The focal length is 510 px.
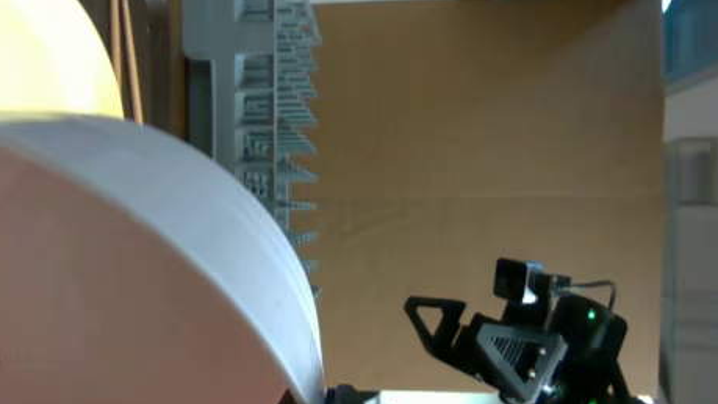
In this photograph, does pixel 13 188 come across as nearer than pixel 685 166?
Yes

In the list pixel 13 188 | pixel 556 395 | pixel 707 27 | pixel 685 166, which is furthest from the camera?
pixel 685 166

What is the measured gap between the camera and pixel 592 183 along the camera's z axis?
1062 mm

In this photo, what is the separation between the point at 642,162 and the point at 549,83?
23.9cm

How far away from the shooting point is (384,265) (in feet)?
3.477

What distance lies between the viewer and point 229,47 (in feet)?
1.751

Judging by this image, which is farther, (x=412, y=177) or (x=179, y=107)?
(x=412, y=177)

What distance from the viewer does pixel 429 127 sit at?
3.496 feet

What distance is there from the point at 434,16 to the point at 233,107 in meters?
0.665

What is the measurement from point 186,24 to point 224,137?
126mm

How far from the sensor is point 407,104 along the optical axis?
3.498ft

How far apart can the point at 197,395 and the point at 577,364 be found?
1.563 ft

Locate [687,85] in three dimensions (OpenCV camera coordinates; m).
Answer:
(1.886, -0.668, 3.132)

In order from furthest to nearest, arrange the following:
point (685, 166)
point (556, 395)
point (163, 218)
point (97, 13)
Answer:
1. point (685, 166)
2. point (556, 395)
3. point (97, 13)
4. point (163, 218)

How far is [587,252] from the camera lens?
1060 millimetres

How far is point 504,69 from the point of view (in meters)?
1.067

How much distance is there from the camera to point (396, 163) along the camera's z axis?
1.064 m

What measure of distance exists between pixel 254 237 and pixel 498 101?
104.1 cm

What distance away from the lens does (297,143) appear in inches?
34.16

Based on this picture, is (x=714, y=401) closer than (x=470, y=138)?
No

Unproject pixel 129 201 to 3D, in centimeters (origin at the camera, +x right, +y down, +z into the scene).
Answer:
(-3.2, 0.0, 6.8)

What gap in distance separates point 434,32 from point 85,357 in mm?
1037

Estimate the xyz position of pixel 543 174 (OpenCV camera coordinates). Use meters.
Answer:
(0.368, -0.054, 1.063)
